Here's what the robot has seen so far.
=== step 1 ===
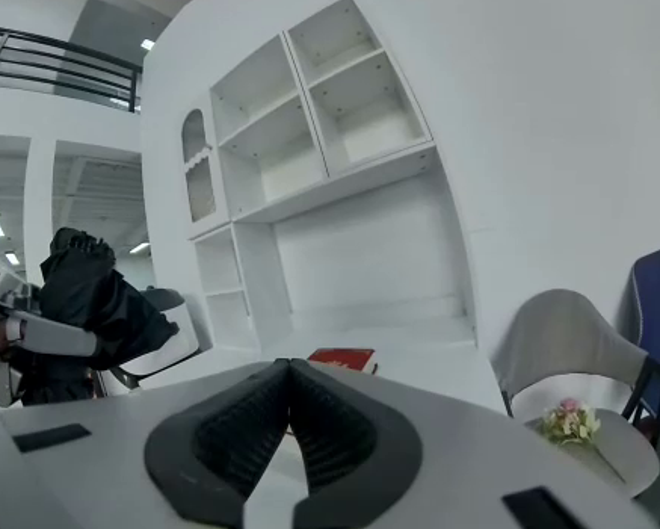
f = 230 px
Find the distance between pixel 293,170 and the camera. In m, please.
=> The camera is 0.925 m from pixel 293,170.
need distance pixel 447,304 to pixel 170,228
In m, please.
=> Just about 1.723 m.
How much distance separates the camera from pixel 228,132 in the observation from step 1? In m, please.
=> 0.836 m or so.
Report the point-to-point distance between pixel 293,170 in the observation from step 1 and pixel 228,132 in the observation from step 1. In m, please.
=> Approximately 0.342 m.
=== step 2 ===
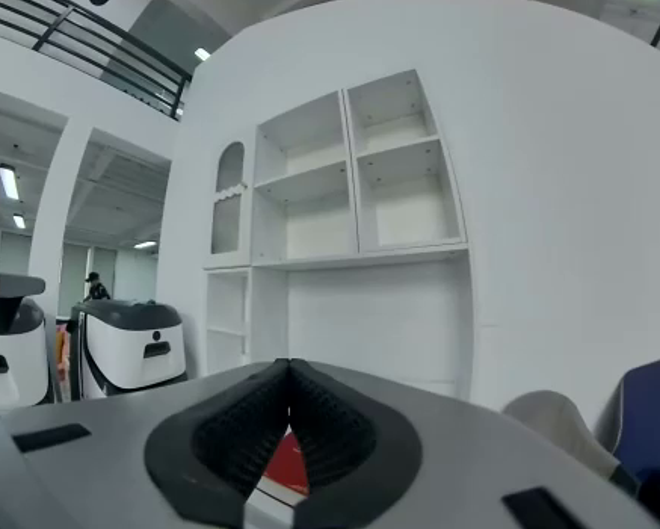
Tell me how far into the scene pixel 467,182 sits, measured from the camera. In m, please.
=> 0.786 m.
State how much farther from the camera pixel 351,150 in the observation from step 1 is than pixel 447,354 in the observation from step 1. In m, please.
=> 0.275 m.
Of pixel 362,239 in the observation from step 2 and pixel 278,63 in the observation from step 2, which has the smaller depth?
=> It's pixel 362,239 in the observation from step 2.
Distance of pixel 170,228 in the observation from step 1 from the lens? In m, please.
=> It's about 1.383 m away.
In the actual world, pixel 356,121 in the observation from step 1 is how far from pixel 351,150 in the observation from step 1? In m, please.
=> ~0.120 m
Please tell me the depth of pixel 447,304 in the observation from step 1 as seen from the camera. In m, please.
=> 0.771 m from the camera.
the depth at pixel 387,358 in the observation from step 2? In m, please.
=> About 0.843 m.
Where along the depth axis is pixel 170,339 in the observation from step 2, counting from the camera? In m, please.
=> It's about 1.054 m away.
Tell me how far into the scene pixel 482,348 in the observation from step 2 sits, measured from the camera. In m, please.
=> About 0.724 m.
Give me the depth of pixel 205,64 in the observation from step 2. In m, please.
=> It's about 1.794 m away.
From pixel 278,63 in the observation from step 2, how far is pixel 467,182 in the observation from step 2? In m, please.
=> Roughly 1.485 m.
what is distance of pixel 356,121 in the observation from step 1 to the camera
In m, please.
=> The depth is 0.801 m.
